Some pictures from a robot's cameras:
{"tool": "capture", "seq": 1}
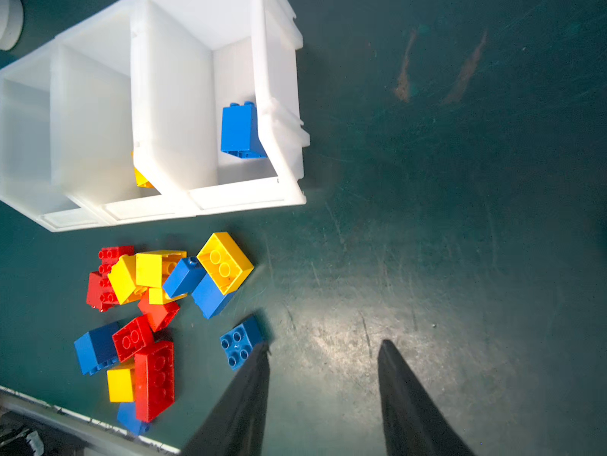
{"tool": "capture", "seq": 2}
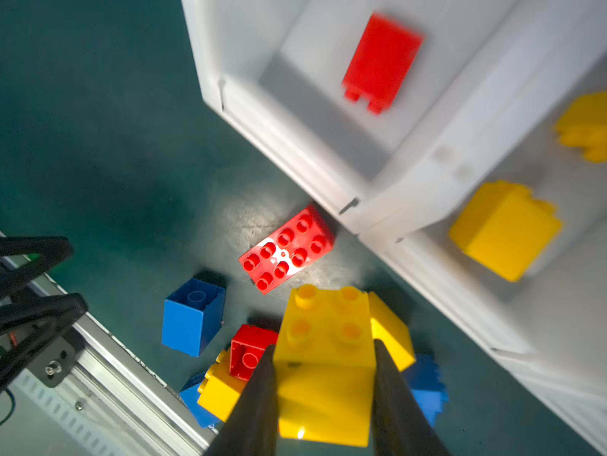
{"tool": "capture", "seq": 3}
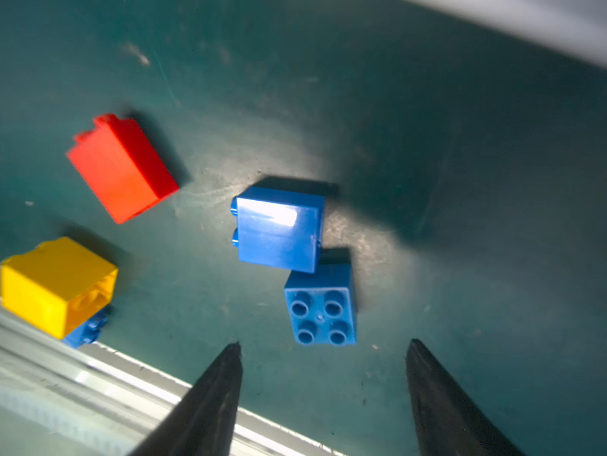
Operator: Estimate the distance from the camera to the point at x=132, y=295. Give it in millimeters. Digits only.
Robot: 179
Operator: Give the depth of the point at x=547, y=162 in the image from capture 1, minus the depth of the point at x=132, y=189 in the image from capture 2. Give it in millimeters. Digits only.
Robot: -46
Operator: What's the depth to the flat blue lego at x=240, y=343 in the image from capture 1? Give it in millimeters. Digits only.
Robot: 253
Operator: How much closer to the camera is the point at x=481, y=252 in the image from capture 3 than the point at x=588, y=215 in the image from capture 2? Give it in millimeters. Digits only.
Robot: 33
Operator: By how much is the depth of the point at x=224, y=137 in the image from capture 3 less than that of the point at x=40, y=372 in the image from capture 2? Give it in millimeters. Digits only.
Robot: 161
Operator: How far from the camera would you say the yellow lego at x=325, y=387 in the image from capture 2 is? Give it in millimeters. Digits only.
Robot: 75
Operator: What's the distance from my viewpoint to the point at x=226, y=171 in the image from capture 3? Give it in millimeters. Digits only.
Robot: 128
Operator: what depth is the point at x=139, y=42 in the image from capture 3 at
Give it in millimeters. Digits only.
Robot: 112
